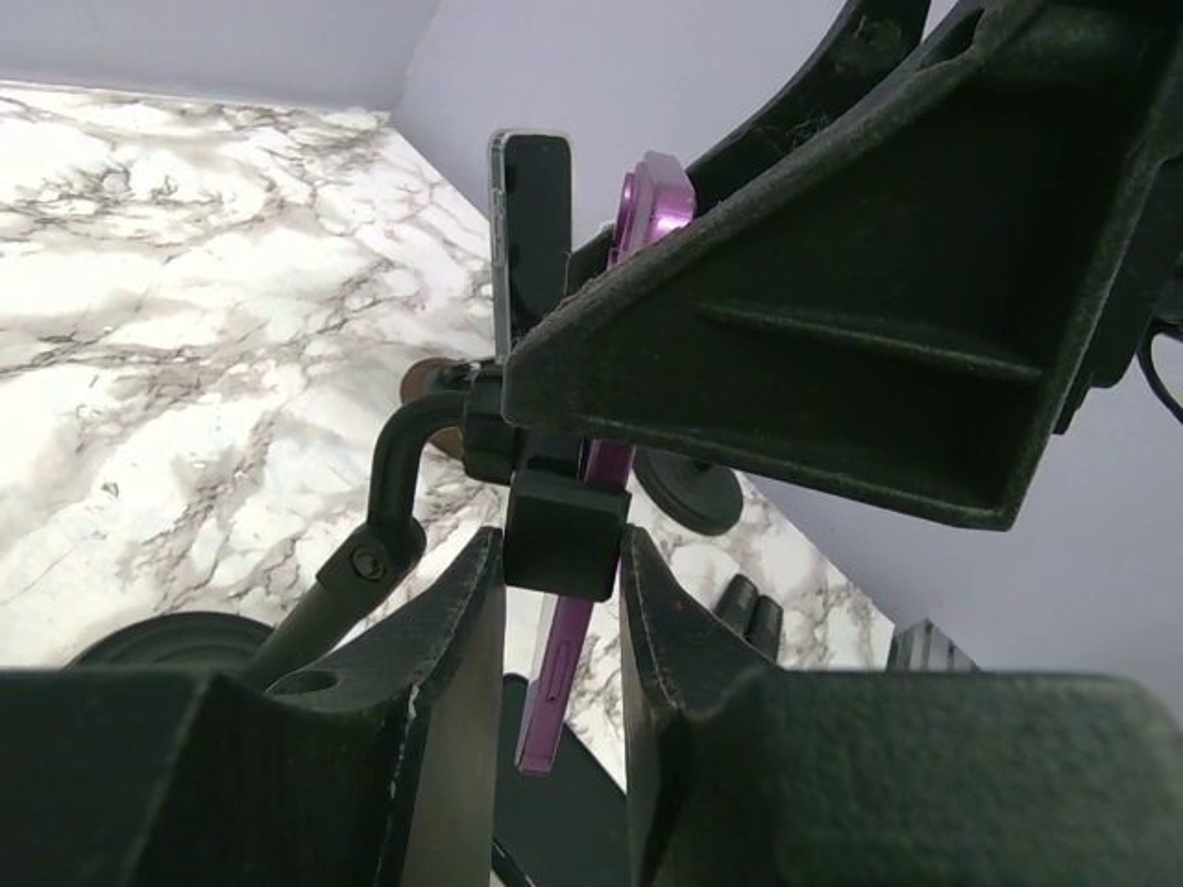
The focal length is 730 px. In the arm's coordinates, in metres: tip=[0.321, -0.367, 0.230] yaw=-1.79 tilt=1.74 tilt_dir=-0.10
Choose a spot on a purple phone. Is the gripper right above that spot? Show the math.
Purple phone: at (658, 193)
Going straight down, the gripper lands at: (564, 544)
Error right in the image ≈ -0.022 m (measured in the arm's xy plane; from this camera angle, the point appears right of the landing spot)
Error up in the image ≈ 0.022 m
Image right, in the arm's axes = (cos(yaw), sin(yaw)) = (cos(-1.79), sin(-1.79)) = (-0.217, -0.976)
Image up, in the arm's axes = (-sin(yaw), cos(yaw)) = (0.976, -0.217)
Move = error right * image right + error up * image up = -0.022 * (-0.217, -0.976) + 0.022 * (0.976, -0.217) = (0.026, 0.017) m
Target = tip + move = (0.321, -0.367) + (0.026, 0.017) = (0.347, -0.350) m
Length of the move = sqrt(0.026^2 + 0.017^2) = 0.031 m
Lined up (within 0.02 m)? 0.031 >= 0.02, so no
